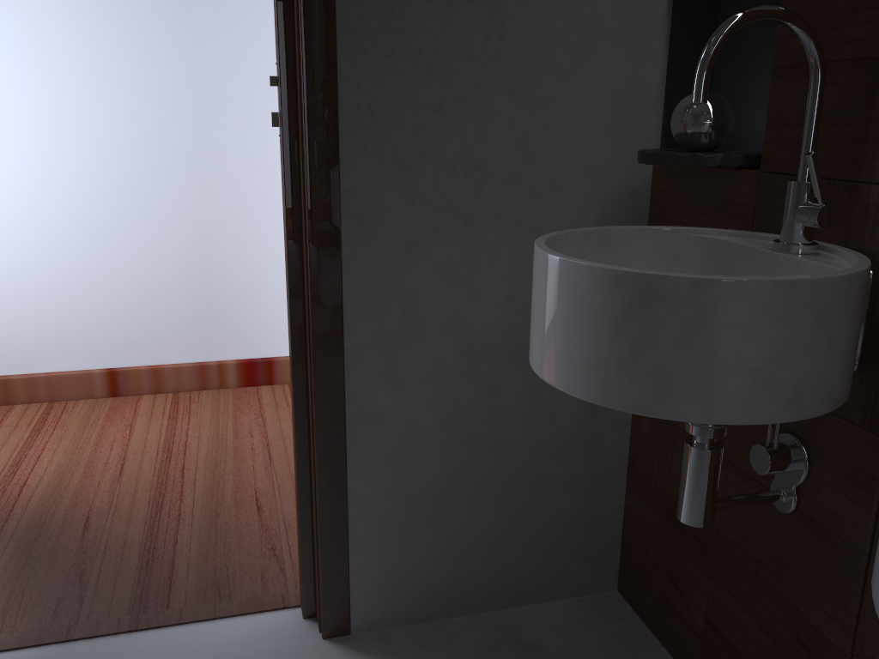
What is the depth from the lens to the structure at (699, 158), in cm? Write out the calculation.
Edges: (637, 156), (760, 161)
Physical size parallel to the image plane ≈ 21.3 cm
Size in pixels = sqrt((760 - 637)^2 + (161 - 156)^2) = 123 px
Focal length ≈ 760 px
Depth = focal length * physical size / size in pixels = 760 * 21.3 / 123 = 131.6 cm
